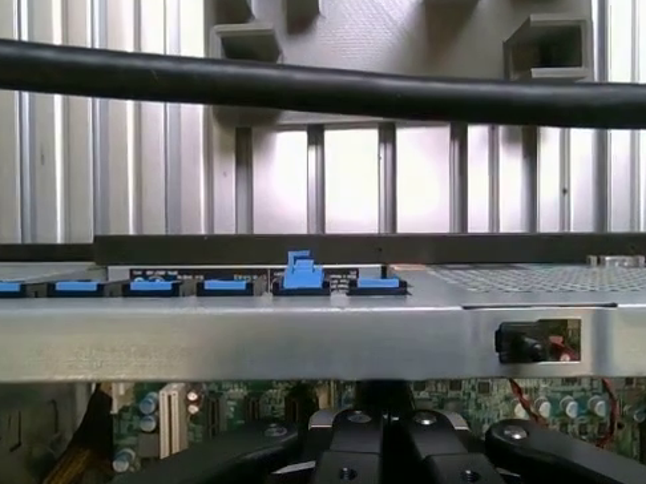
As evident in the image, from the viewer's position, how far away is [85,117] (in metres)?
0.29

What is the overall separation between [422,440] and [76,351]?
0.08m

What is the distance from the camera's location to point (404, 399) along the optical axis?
0.13 meters

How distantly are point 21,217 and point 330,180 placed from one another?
0.555 ft

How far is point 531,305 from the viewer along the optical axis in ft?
0.39

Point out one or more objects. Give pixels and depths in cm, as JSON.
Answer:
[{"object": "silver case wall", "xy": [313, 333], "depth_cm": 11.7}]

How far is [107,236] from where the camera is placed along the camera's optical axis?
0.28m

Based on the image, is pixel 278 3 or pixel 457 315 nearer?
pixel 457 315

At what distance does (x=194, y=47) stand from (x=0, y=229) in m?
0.14

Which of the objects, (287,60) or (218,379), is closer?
(218,379)

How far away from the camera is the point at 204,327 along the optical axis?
11.8 cm

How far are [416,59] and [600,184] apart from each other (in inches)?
4.87

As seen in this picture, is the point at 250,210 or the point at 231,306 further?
the point at 250,210

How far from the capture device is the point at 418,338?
117mm

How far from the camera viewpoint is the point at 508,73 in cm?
27.5

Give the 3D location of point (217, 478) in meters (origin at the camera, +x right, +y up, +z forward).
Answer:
(-0.019, -0.042, 0.093)

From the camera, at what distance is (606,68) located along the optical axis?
0.937 ft

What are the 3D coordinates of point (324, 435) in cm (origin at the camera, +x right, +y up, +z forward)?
(0.1, -4.2, 11.3)
